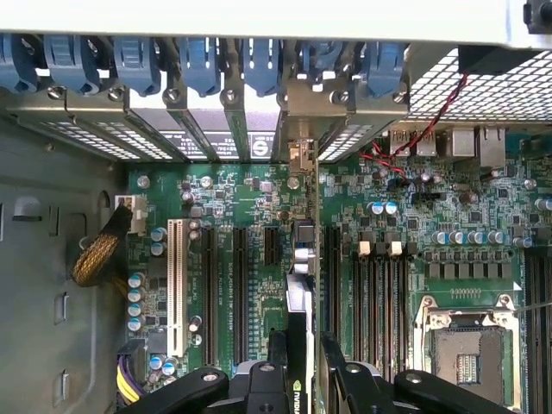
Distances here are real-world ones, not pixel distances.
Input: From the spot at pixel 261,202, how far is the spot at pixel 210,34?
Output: 6.1 in
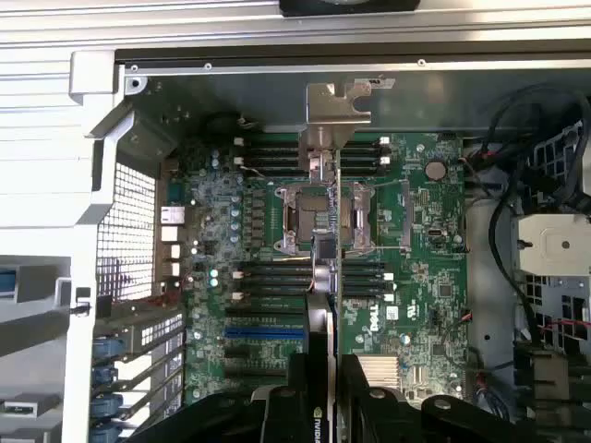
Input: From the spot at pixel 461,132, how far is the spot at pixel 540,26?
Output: 5.9 in
